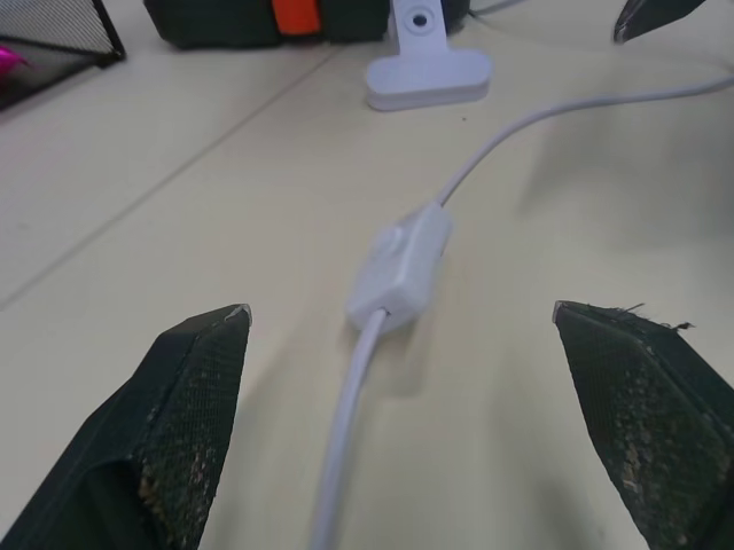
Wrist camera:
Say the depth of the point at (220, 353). I'd say 83 mm.
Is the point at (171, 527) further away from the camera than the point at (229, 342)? no
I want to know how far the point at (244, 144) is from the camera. Estimated at 250 mm.
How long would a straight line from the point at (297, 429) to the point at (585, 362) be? roughly 82 mm
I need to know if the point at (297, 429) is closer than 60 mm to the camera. no
